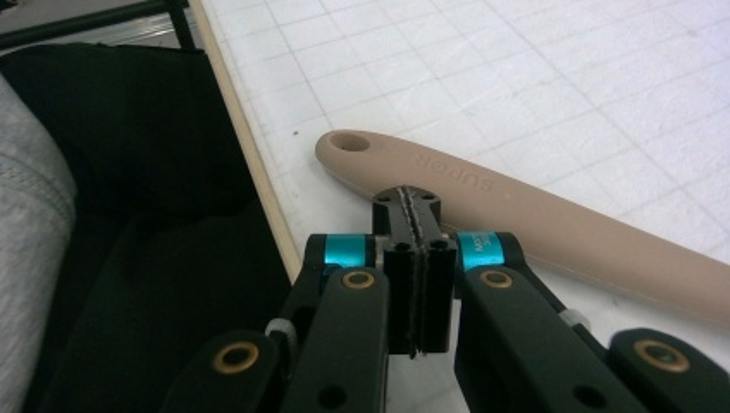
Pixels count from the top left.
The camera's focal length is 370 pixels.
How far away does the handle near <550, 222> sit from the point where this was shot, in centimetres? 9.6 cm
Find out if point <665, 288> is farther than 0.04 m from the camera yes
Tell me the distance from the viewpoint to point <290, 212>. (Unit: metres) 0.119 m
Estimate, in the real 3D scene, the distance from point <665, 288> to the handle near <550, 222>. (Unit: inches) 1.2 in
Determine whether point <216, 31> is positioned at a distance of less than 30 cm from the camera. yes
